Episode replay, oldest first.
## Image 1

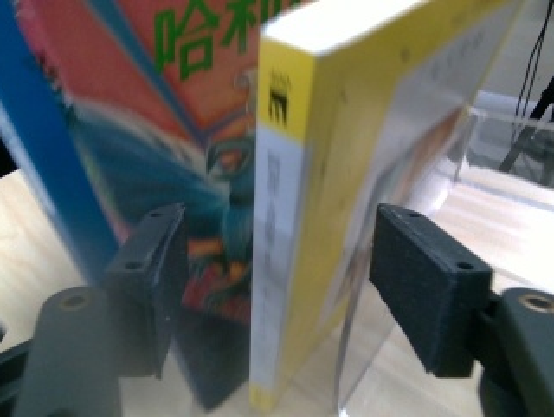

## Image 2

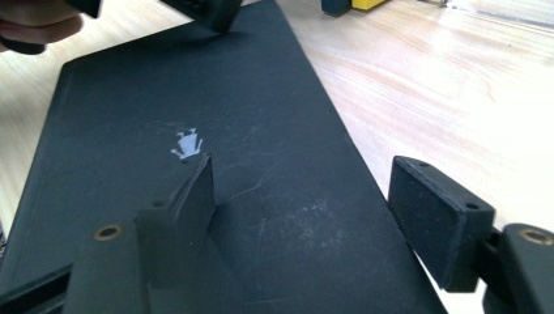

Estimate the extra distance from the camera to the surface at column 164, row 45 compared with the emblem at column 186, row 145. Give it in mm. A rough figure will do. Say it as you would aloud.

Sixty-four millimetres.

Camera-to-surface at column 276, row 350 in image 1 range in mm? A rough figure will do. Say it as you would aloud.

One hundred sixty-two millimetres.

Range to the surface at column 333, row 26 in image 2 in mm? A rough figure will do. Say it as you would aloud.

Two hundred sixteen millimetres.

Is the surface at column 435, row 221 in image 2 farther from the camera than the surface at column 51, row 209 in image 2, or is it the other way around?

The surface at column 51, row 209 in image 2.

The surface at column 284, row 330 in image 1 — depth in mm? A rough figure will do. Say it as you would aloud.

One hundred fifty-three millimetres.

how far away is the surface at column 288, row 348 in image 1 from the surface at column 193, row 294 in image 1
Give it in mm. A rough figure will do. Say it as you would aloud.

Forty-nine millimetres.

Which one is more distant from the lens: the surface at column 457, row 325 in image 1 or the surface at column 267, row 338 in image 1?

The surface at column 267, row 338 in image 1.

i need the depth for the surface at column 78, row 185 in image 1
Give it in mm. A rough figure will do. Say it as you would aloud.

One hundred seventy-one millimetres.

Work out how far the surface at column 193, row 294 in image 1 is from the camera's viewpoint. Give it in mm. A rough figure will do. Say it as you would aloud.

One hundred sixty-seven millimetres.

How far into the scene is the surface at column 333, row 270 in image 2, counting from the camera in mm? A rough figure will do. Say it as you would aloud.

Eighty-five millimetres.

